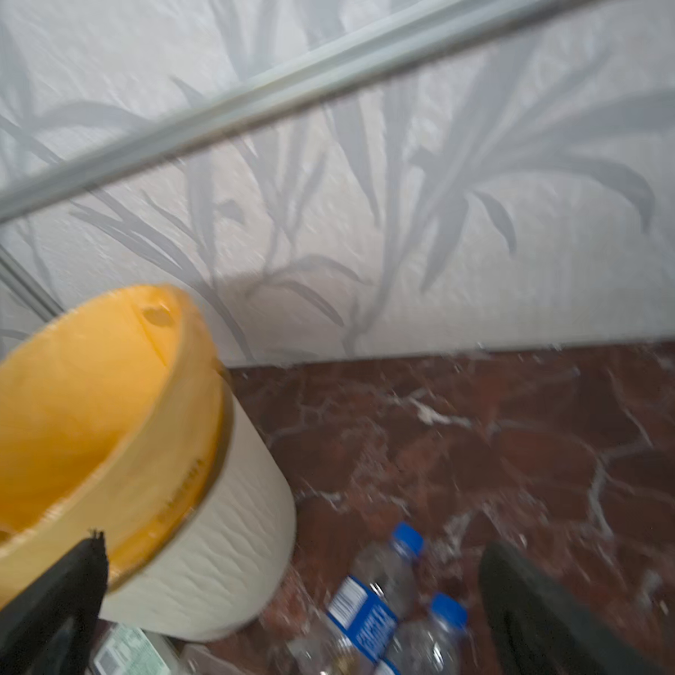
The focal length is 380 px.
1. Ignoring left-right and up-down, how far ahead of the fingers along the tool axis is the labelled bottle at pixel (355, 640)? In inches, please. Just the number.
4.8
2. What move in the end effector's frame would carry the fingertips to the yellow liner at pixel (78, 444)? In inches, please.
left 9.7, then down 8.7, then forward 11.6
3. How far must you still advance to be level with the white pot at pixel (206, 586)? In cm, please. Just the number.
15.5
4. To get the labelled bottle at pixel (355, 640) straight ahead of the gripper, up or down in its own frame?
down
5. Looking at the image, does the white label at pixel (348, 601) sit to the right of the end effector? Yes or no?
Yes.
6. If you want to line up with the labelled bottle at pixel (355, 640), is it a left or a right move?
right
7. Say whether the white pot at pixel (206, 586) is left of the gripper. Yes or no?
Yes.
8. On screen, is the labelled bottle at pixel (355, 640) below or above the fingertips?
Below.
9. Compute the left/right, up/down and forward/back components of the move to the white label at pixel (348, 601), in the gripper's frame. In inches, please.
right 2.3, then down 10.7, then forward 5.9
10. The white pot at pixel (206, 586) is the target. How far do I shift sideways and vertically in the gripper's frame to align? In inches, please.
left 2.8, then down 10.1
